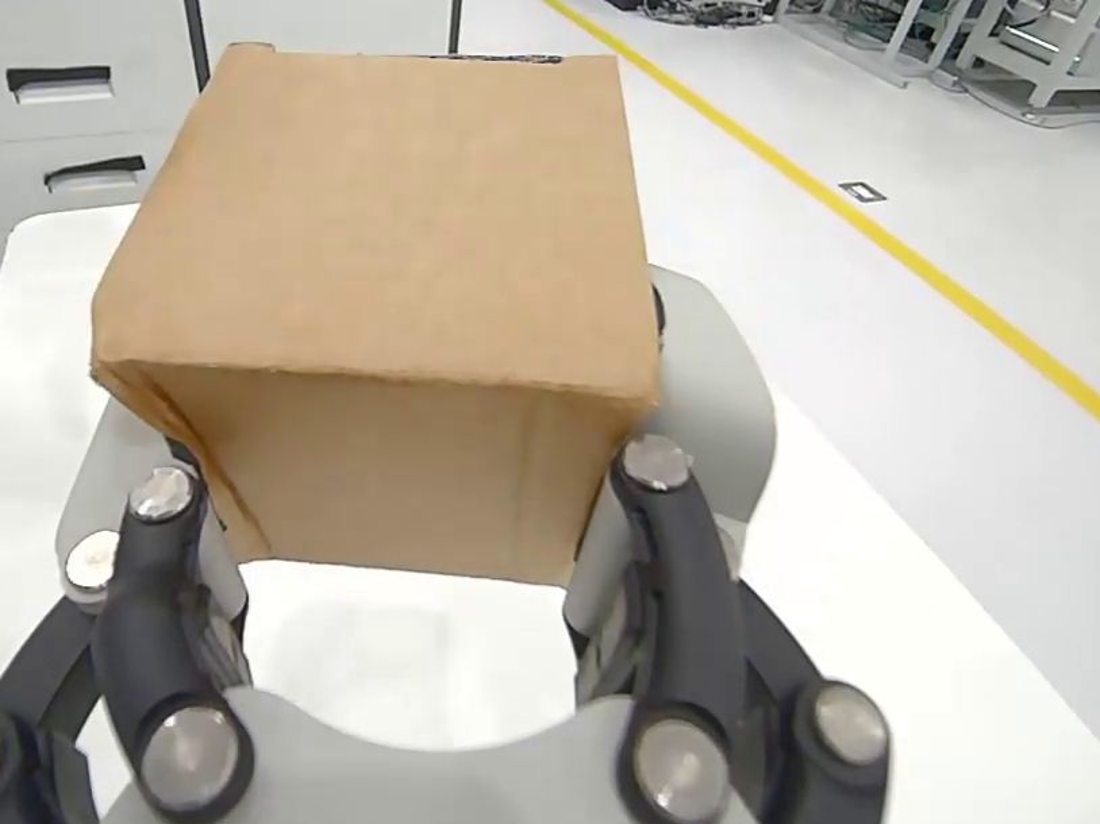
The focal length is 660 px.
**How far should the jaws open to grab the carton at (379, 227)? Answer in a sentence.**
In reality, the carton at (379, 227) is 80 millimetres wide.

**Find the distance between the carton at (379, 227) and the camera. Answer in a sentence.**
Relative to the camera, the carton at (379, 227) sits at a depth of 99 millimetres.

